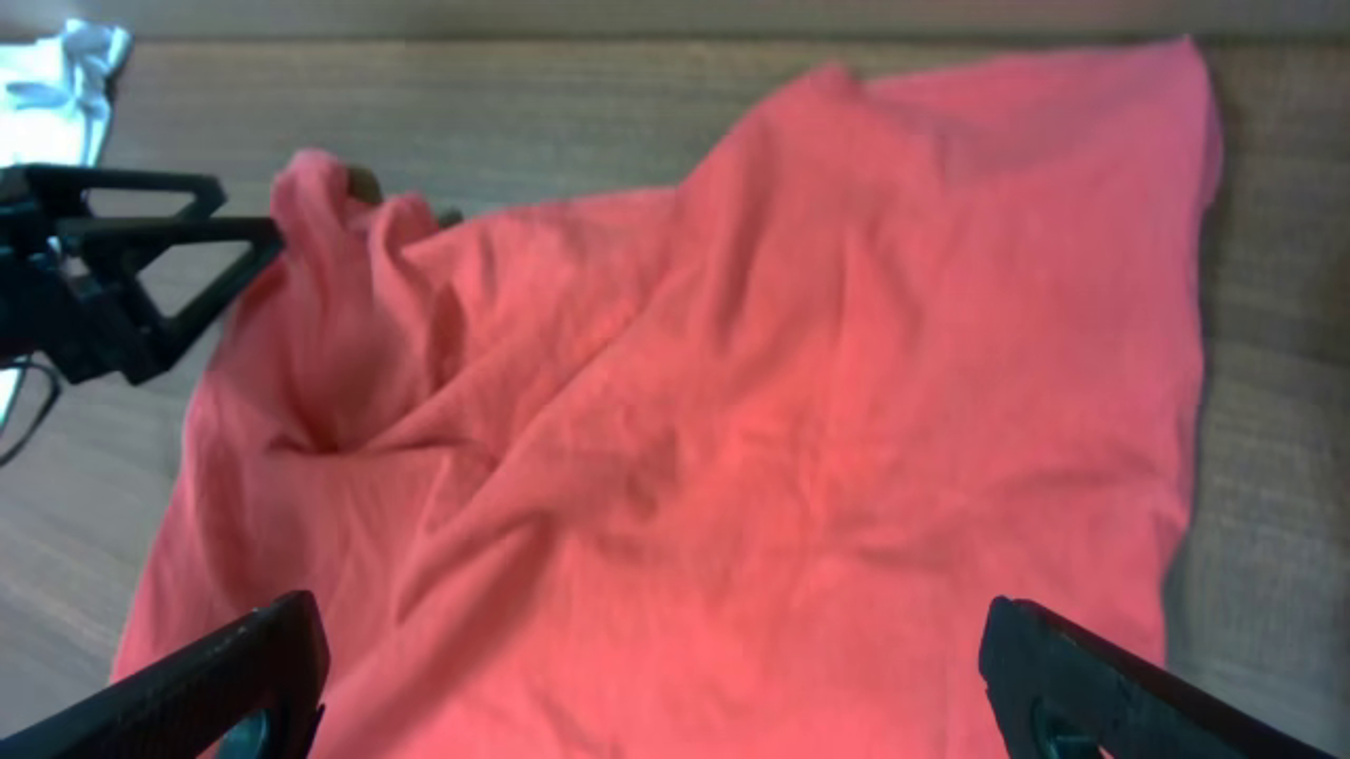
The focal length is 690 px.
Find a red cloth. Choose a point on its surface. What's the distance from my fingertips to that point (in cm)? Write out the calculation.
Where the fingertips would meet: at (666, 628), depth: about 9.5 cm
Red cloth: at (654, 443), depth: about 28.4 cm
Ahead = object depth - fingertip depth = 28.4 - 9.5 = 18.9 cm
Right of the fingertips: about -0.5 cm
Down from the fingertips: about -0.7 cm
Total distance = sqrt(ahead^2 + right^2 + down^2) = sqrt(18.9^2 + (-0.5)^2 + (-0.7)^2) = 18.9 cm
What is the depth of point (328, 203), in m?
0.35
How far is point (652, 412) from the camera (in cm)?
28.8
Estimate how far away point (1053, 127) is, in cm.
25.8
